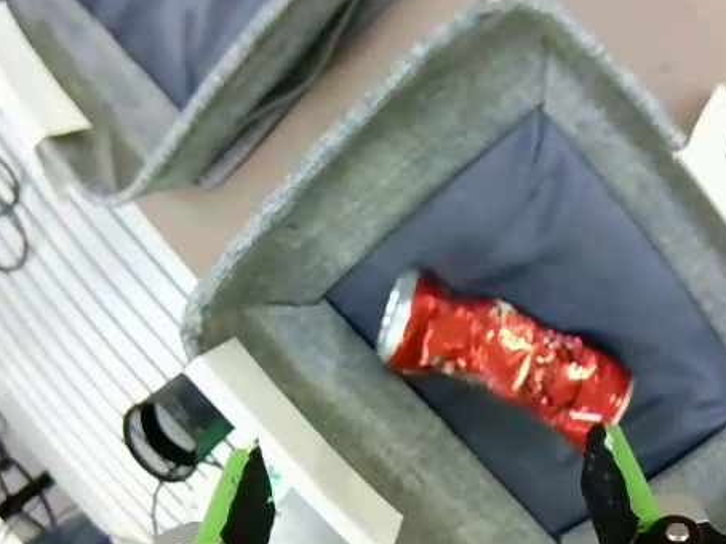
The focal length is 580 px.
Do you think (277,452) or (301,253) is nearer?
(277,452)

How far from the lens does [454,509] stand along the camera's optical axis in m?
0.325

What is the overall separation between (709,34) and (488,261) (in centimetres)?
17.7

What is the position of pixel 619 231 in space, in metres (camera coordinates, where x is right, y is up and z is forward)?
(0.135, 0.023, 0.288)

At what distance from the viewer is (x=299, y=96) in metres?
0.321

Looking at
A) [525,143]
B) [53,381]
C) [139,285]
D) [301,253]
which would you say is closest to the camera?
[525,143]

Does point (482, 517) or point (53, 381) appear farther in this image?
point (53, 381)

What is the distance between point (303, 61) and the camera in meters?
0.277

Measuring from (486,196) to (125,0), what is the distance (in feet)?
0.854

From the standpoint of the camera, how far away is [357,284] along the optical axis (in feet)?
1.089

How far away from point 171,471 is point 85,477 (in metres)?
0.254

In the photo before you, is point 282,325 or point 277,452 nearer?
point 277,452

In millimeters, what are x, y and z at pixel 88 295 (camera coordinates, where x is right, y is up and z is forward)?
(-295, -21, 581)

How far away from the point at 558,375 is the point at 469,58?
160 mm

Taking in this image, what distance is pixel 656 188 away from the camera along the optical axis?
0.860ft

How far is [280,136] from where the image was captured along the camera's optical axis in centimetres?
33.1

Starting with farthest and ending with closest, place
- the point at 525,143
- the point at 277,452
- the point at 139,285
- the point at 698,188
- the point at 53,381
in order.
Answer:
1. the point at 53,381
2. the point at 139,285
3. the point at 525,143
4. the point at 277,452
5. the point at 698,188

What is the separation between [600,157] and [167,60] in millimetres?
259

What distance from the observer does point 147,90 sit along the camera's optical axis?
1.111 feet

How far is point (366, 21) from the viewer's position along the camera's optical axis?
294 mm

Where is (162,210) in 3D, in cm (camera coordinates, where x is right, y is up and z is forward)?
(-13.1, 4.1, 36.6)

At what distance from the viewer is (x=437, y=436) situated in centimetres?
33.6

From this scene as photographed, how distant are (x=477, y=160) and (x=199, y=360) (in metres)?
0.170
